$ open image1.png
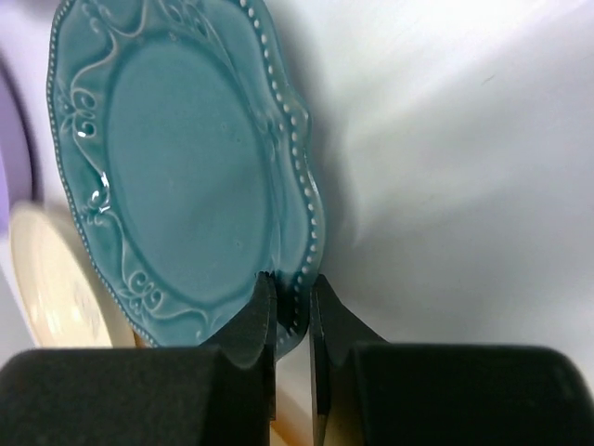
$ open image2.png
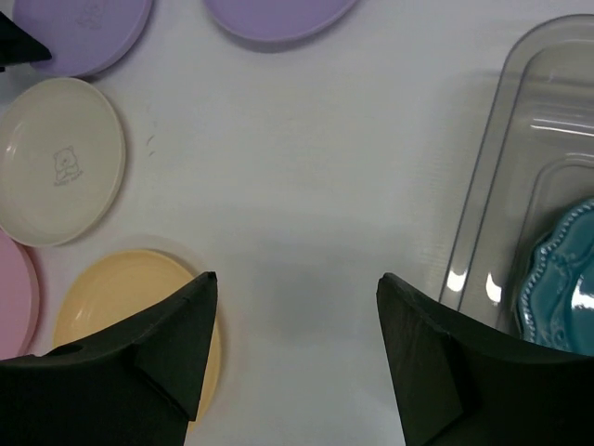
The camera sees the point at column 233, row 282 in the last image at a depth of fourteen inches.
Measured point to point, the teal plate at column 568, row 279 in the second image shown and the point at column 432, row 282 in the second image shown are four inches apart.
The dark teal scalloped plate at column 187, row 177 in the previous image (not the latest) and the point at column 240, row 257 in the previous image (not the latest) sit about two inches from each other.
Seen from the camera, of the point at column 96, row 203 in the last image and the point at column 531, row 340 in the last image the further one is the point at column 96, row 203 in the last image.
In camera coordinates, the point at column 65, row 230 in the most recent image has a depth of seventeen inches.
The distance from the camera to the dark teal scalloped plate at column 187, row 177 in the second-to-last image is seven inches.
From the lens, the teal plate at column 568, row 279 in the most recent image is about ten inches away.
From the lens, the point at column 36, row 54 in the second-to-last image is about ten inches away.
